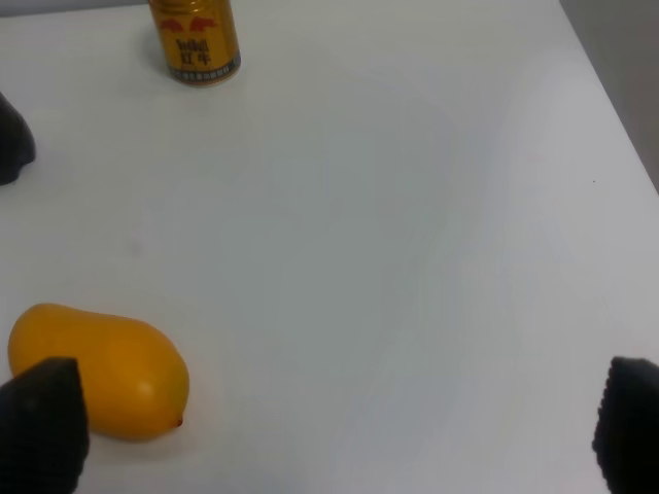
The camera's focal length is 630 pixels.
Question: How much further along its pointing direction must the tool tip go to reach the level of the mango at (98, 366)? Use a full sentence.
Answer: Counting only the direction the gripper points, the mango at (98, 366) is ahead of the jaw tips by 0.195 meters.

Question: Left of the end effector or right of it, where's the mango at (98, 366)? Use a full sentence.
Answer: For alignment with the mango at (98, 366), the direction of travel is left.

